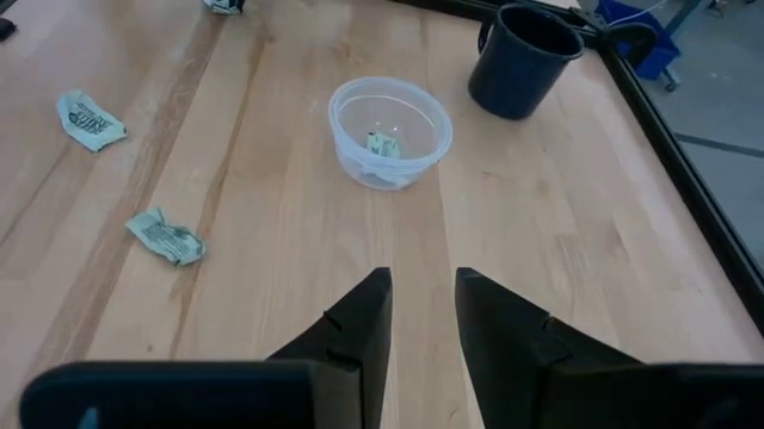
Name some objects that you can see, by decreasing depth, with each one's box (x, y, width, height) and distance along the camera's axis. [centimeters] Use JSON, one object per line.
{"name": "dark blue mug", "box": [468, 2, 117, 117], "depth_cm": 38.1}
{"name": "clear plastic bowl", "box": [328, 77, 124, 114], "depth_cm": 35.6}
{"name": "crumpled green wrapper", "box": [56, 91, 72, 62], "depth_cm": 30.5}
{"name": "crumpled green wrapper", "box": [125, 207, 82, 59], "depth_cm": 26.3}

